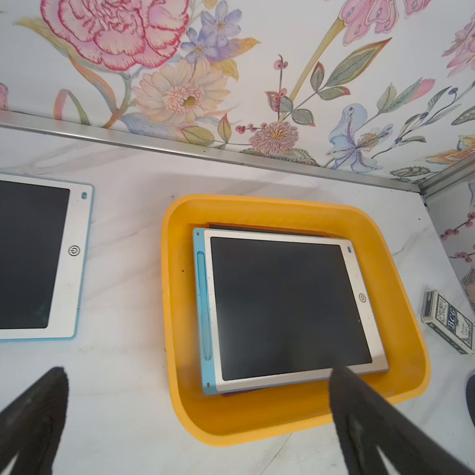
(1) Along the hand's own axes, what displacement gets it to the shallow yellow-orange plastic storage box seen at (247, 416) (centimetres)? Return JSON. Count left and down and forward as positive.
Solution: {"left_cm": -4.9, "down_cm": 19.9, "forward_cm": 10.5}
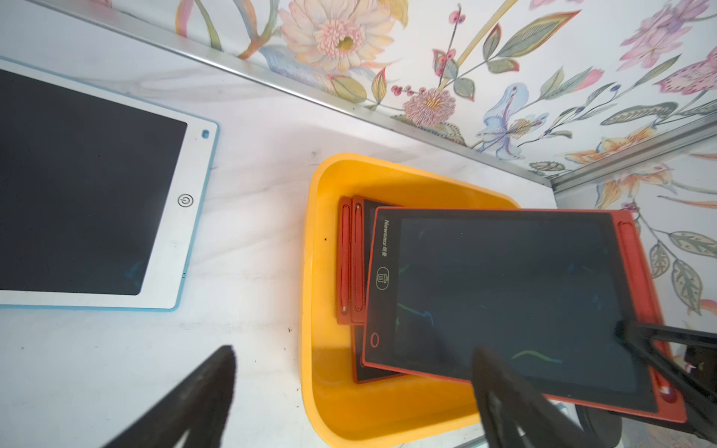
(2) Along the hand's own axes, what displacement gets it to the shallow yellow-orange plastic storage box seen at (394, 411) (centimetres)? Return JSON. Count left and down and forward as positive.
Solution: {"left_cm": -3.7, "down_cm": 17.1, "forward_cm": 7.2}
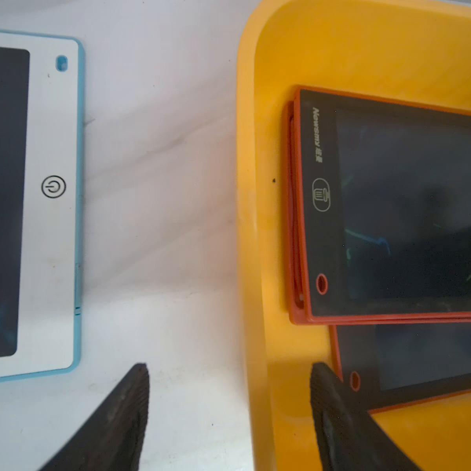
(3) Along the hand's own axes, what displacement gets it to the shallow yellow-orange plastic storage box seen at (422, 51) (centimetres)? Return JSON. Positive means left and down and forward.
Solution: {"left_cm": -11.8, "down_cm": -10.7, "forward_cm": 13.0}
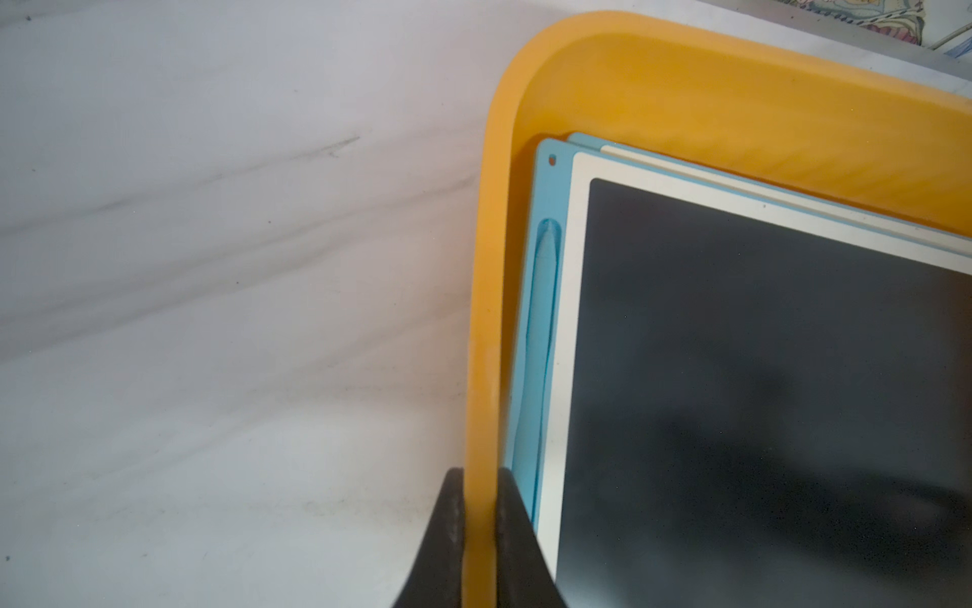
(4) Along the hand's own axes, what displacement gets it to the shallow yellow-orange plastic storage box seen at (852, 136) (centimetres)? Return JSON. Count left and down and forward as positive.
Solution: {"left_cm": -15.8, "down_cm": -8.0, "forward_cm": 9.5}
